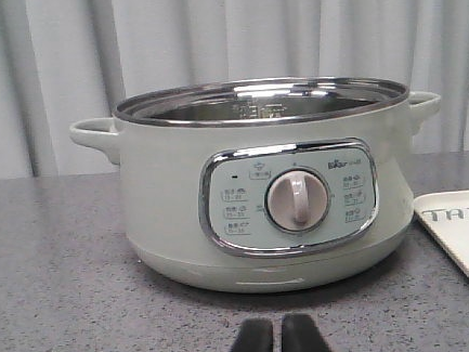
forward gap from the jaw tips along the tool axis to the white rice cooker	8.7 in
